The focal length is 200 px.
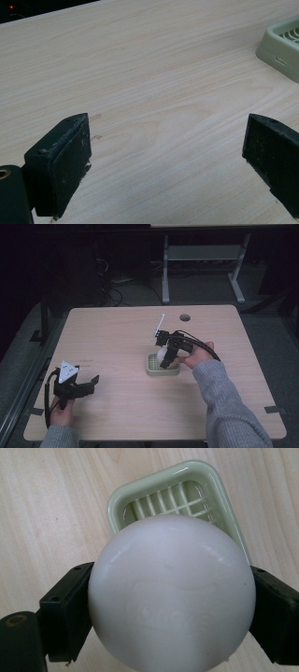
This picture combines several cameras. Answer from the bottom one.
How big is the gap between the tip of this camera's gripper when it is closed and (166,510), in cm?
6.0

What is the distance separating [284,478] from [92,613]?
189 mm

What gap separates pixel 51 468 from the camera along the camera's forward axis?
0.17 meters

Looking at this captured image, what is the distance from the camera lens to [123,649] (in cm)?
7.4

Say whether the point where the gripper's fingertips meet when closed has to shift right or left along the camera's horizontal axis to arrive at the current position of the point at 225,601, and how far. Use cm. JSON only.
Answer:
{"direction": "right", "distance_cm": 1.9}

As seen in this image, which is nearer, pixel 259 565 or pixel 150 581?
pixel 150 581

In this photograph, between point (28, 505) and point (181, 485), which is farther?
point (28, 505)

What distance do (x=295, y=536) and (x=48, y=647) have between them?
7.83 inches

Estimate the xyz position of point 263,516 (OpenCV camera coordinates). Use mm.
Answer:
(98, -37, 174)

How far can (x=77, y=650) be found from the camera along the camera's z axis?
7.3 centimetres

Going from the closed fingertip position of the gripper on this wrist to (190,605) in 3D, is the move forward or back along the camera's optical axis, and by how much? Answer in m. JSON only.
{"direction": "back", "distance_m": 0.044}

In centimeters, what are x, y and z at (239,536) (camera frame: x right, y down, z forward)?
(6.3, -1.7, 14.2)

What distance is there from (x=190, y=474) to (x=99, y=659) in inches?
6.69

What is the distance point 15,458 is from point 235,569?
199mm

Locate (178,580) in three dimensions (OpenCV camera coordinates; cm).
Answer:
(1.0, 0.7, 6.7)

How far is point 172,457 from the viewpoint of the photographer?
0.564 feet

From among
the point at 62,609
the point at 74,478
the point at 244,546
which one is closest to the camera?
the point at 62,609

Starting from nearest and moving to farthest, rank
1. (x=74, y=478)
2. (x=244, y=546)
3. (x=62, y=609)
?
(x=62, y=609) → (x=244, y=546) → (x=74, y=478)

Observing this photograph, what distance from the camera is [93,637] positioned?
0.18 m

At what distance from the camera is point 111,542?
0.07 metres

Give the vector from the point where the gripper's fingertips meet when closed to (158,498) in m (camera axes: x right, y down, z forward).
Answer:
(0.000, -0.052, 0.037)

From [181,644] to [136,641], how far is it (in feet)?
0.05

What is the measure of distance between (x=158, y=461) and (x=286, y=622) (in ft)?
0.50

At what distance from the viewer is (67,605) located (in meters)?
0.07

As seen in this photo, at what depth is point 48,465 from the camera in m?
0.17

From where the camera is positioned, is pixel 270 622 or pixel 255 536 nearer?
pixel 270 622

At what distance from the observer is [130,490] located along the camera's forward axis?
13.9cm
